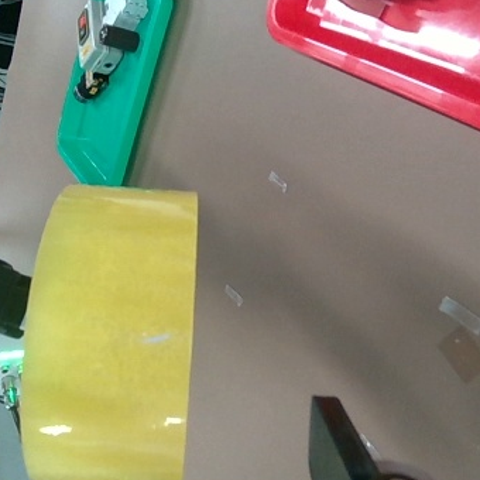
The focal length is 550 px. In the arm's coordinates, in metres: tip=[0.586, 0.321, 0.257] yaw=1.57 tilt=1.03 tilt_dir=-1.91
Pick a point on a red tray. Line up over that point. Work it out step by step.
Red tray: pixel (477, 58)
Where the gripper would land: (155, 408)
Offset right in the image ~ -0.027 m (measured parallel to the ground, though from here the point appears right of the landing spot)
Offset up in the image ~ 0.186 m
Image right, in the arm's axes = (cos(yaw), sin(yaw)) = (cos(1.57), sin(1.57)) = (0.001, 1.000)
Image up, in the arm's axes = (-sin(yaw), cos(yaw)) = (-1.000, 0.001)
Move = offset right * image right + offset up * image up = -0.027 * (0.001, 1.000) + 0.186 * (-1.000, 0.001) = (-0.186, -0.027) m
Target = tip + move = (0.586, 0.321) + (-0.186, -0.027) = (0.400, 0.294) m
Length of the move = sqrt((-0.186)**2 + (-0.027)**2) = 0.188 m
Lined up before moving (within 0.02 m)? 0.188 >= 0.02, so no
